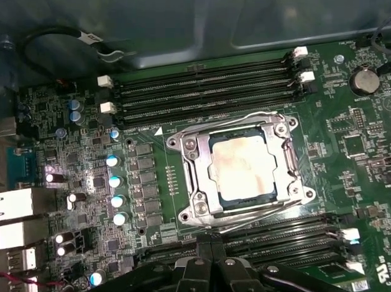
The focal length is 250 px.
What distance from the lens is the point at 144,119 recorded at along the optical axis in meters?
0.186

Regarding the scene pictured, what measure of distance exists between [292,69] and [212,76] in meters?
0.061

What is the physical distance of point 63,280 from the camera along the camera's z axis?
0.498ft

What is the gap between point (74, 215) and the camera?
0.574 feet

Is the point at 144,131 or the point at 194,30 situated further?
the point at 144,131

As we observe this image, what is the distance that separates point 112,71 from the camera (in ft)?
0.629

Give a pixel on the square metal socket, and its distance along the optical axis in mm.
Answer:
[195, 184], 177 mm

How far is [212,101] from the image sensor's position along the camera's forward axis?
193mm

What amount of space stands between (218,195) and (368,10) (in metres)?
0.169

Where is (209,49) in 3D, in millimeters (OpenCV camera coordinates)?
(11, -74, 189)

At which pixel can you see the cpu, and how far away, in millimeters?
[245,166], 178 millimeters

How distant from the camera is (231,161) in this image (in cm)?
17.8

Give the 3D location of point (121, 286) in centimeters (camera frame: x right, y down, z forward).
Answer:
(-2.6, 5.1, 8.7)

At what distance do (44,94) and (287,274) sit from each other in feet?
0.663

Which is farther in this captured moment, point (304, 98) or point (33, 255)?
point (304, 98)

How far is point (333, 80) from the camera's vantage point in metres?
0.201

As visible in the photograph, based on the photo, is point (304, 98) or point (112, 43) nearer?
point (112, 43)

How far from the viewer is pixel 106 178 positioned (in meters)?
0.180

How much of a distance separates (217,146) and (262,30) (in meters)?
0.089
